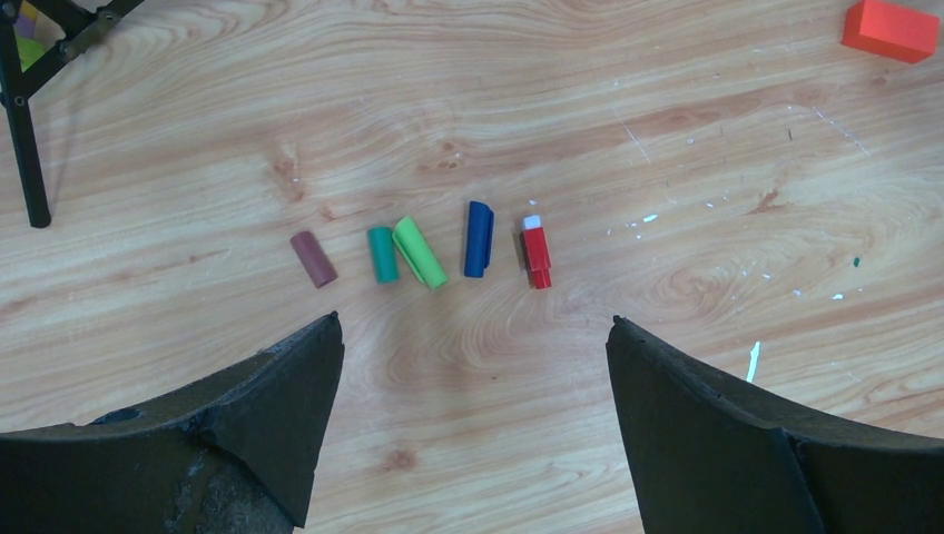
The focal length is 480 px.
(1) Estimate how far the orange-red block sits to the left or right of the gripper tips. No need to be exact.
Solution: Right: 10 in
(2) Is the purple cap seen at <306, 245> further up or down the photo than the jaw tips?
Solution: Up
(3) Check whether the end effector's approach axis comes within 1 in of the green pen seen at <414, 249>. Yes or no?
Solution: No
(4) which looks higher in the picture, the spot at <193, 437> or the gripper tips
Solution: The gripper tips
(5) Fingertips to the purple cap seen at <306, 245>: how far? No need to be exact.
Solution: 6 in
